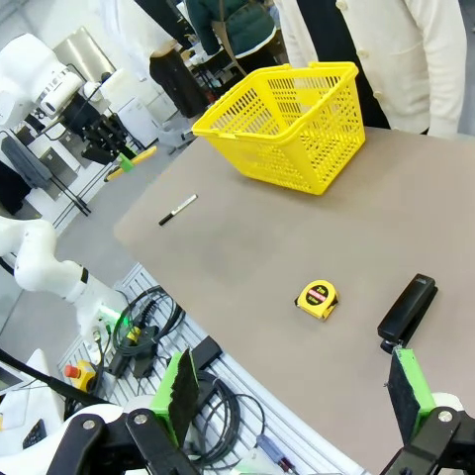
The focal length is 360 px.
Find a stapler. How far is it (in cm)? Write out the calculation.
Location: (407, 308)
Edges: (383, 349), (430, 277)
Span in pixels = sqrt((430 - 383)^2 + (349 - 277)^2) = 86 px
True span ≈ 12.1 cm
Distance = focal length * true span / span in pixels = 360 * 12.1 / 86 = 50.7 cm
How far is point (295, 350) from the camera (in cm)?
55.3
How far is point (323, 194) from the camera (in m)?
0.747
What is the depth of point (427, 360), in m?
0.447
